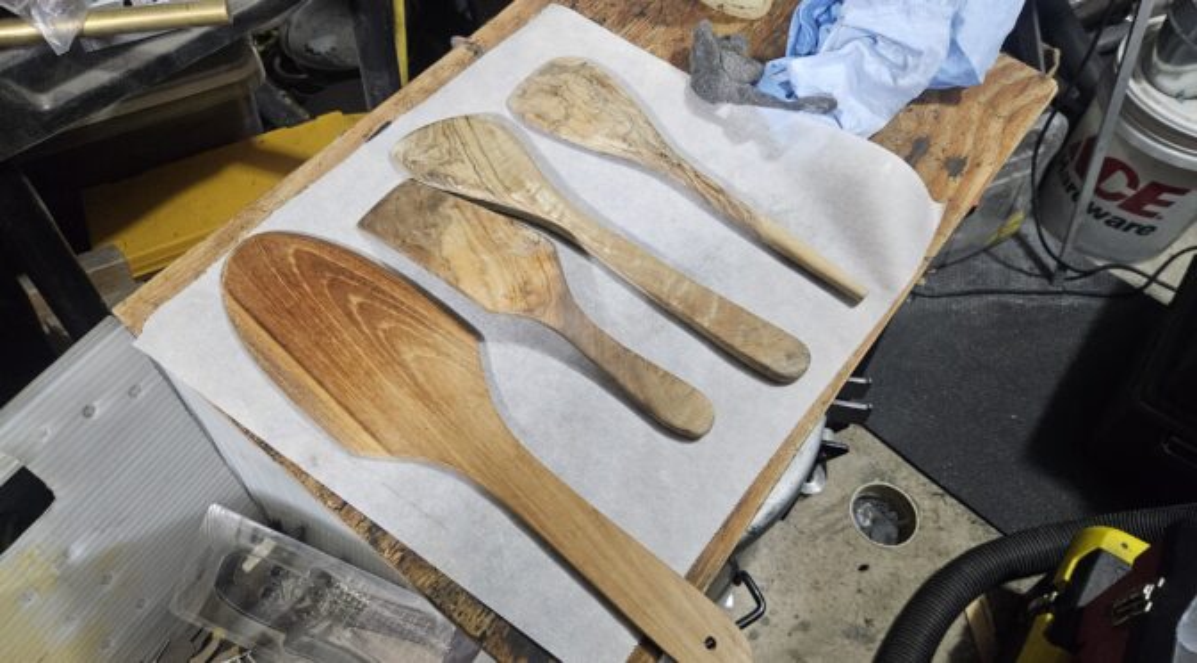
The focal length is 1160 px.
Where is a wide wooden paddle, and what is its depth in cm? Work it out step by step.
Pixel: (542, 205)
Edge pixels: (417, 130), (806, 369)
Apparent span = √((806 - 417)² + (369 - 130)²) = 457 px
Actual span ≈ 31.0 cm
Distance = focal length · actual span / apparent span = 1160 · 31.0 / 457 = 78.7 cm
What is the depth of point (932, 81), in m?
0.860
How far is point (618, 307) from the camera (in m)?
0.773
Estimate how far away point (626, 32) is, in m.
0.900
